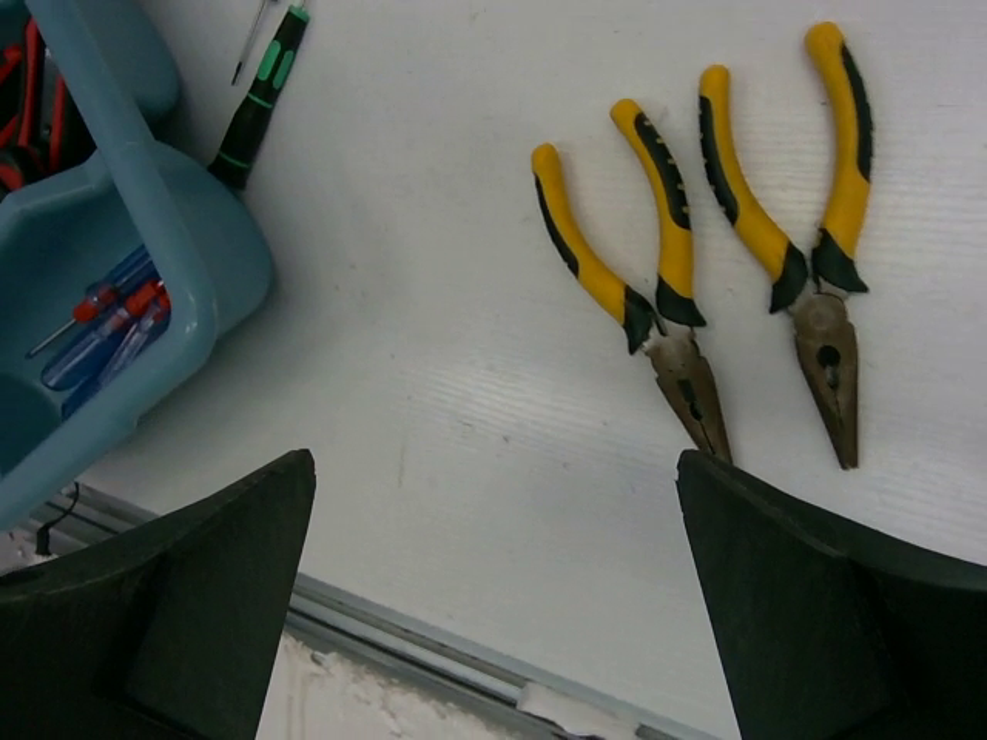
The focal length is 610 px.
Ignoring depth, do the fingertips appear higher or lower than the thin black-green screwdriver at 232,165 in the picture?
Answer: Lower
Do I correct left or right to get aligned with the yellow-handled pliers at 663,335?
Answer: Right
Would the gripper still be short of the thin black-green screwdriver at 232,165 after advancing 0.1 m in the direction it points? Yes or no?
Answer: Yes
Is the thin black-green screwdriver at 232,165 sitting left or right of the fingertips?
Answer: Left
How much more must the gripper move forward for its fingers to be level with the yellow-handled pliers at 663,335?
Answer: 0.095 m
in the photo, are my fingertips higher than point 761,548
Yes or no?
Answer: Yes
